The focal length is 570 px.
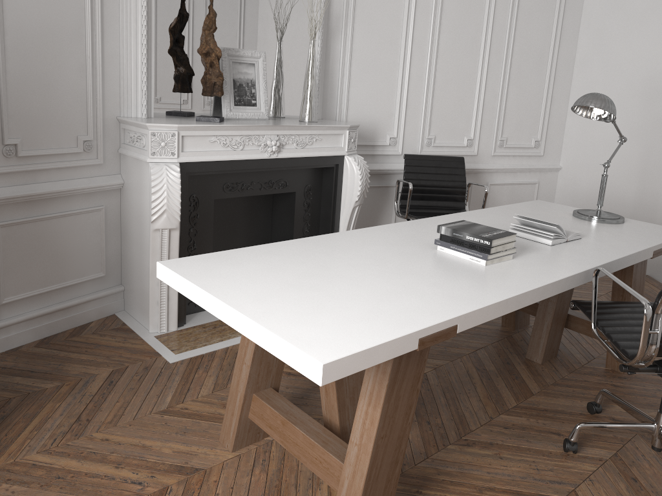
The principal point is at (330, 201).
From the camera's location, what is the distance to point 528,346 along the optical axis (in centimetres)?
313

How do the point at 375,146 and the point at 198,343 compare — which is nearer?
the point at 198,343

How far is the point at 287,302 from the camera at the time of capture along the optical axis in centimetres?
172

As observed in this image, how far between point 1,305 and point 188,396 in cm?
108

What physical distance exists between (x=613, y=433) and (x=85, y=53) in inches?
122

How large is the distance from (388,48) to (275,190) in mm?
1484

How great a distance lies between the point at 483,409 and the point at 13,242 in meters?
2.37

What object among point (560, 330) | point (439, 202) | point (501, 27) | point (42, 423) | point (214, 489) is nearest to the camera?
point (214, 489)

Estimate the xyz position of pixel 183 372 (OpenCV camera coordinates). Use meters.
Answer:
(-0.71, 0.82, 2.74)

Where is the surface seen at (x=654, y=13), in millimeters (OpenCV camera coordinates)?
(2605, -1518, 4600)

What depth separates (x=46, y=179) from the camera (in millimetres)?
2891

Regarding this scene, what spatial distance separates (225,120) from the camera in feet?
11.3

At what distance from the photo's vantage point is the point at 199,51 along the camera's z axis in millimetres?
3178

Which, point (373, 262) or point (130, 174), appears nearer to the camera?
point (373, 262)

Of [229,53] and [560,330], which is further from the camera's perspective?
[229,53]

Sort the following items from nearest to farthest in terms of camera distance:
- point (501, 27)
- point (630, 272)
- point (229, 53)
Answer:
point (630, 272) < point (229, 53) < point (501, 27)

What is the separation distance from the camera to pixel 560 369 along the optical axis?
3023 millimetres

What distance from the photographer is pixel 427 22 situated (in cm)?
438

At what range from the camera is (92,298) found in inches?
126

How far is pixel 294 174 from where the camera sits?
3711 millimetres

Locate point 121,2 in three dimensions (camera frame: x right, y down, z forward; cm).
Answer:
(-113, -107, 307)

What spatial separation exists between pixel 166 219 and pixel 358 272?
4.32 feet

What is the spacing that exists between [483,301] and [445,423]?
2.95 ft
